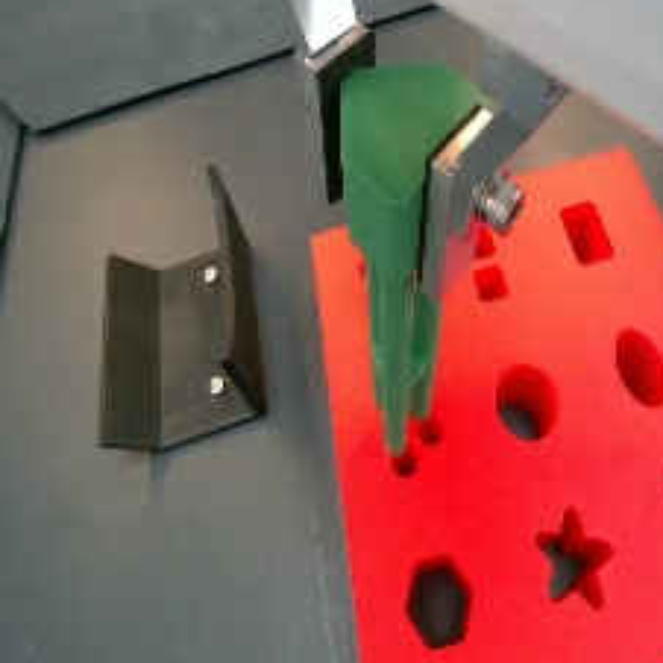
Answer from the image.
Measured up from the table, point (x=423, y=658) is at 5 cm.
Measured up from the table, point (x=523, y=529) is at 5 cm.
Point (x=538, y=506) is 5 cm above the table.
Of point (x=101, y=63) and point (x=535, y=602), point (x=535, y=602) is higher.
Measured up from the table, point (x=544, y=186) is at 5 cm.
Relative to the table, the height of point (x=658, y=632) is 5 cm.
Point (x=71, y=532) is 0 cm above the table.
